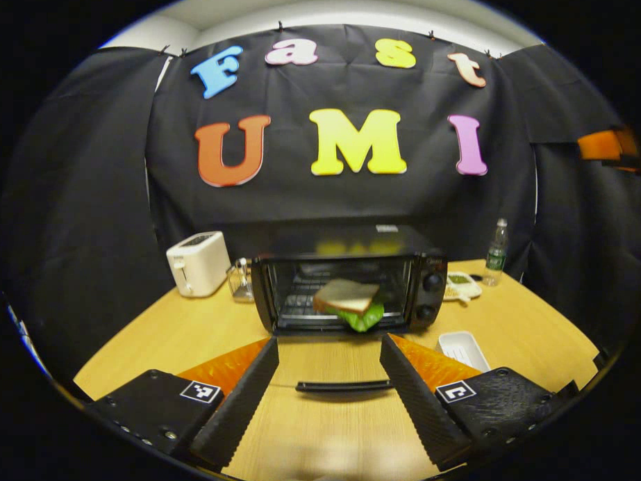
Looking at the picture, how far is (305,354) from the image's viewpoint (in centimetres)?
33.9

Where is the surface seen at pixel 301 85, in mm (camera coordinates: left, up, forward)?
(82, 674, 646)

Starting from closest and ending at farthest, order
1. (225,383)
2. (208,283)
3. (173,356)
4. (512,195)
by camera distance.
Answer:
(225,383) → (173,356) → (208,283) → (512,195)

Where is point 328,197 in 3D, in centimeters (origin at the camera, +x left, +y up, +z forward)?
(-2.7, 16.3, 71.9)

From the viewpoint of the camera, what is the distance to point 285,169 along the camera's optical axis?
2.316 ft

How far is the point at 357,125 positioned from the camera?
0.681 meters

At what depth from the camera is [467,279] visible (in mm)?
516

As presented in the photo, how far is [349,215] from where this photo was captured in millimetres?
728

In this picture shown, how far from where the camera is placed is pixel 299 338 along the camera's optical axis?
384 millimetres

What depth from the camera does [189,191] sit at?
2.359ft

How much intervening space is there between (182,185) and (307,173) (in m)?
0.491

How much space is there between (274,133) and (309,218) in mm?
373

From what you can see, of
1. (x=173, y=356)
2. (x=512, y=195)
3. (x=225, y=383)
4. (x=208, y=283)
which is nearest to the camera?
(x=225, y=383)

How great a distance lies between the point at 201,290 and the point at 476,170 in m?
1.044

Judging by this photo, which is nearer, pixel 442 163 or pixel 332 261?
pixel 332 261

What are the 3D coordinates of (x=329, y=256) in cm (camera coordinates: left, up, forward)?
(-1.4, -2.8, 33.3)

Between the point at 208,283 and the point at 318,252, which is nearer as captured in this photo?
the point at 318,252

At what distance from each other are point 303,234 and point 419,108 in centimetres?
71.5

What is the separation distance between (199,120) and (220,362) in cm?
95.7

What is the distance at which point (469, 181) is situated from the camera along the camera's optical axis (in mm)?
678

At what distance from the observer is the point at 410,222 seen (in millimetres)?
727

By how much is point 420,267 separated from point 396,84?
2.709 feet
